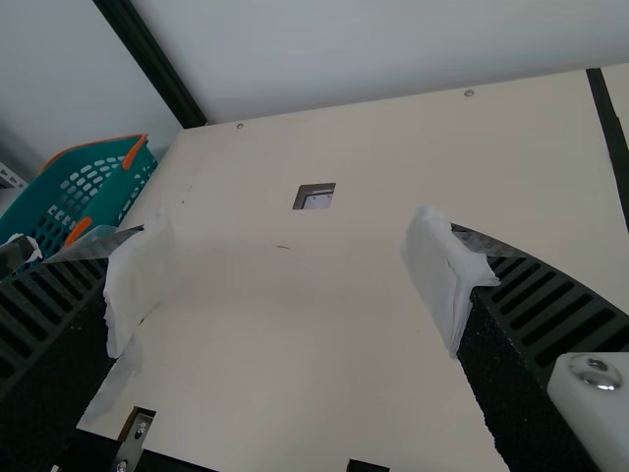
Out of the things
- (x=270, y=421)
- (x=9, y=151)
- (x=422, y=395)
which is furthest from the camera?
(x=9, y=151)

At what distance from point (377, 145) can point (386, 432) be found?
0.418 metres

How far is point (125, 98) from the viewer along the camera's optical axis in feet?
2.963

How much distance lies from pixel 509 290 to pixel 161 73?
0.854 m

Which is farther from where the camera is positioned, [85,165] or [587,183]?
[85,165]

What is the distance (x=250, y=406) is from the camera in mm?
432

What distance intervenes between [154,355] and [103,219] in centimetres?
31.6

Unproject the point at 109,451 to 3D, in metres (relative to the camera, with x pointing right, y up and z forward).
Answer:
(-0.247, -0.260, 0.458)

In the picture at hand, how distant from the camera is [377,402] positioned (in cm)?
38.9

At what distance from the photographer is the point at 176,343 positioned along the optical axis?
0.520 m

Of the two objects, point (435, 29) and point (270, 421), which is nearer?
point (270, 421)

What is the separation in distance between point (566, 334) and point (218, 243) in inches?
22.60

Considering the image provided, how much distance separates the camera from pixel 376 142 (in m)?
0.624

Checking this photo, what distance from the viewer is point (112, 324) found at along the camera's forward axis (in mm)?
88

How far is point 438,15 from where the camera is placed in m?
0.602

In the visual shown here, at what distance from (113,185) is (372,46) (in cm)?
53.9

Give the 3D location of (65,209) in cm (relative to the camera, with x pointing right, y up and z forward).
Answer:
(-57.2, 5.9, 87.5)

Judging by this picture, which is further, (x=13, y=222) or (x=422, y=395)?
(x=13, y=222)

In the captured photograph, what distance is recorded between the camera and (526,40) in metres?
0.598

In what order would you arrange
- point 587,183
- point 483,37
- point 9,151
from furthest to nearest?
1. point 9,151
2. point 483,37
3. point 587,183

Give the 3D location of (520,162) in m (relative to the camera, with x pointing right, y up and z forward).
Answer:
(0.269, 0.096, 0.503)

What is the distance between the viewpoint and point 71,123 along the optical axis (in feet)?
3.352

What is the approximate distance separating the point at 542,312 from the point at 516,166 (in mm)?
489
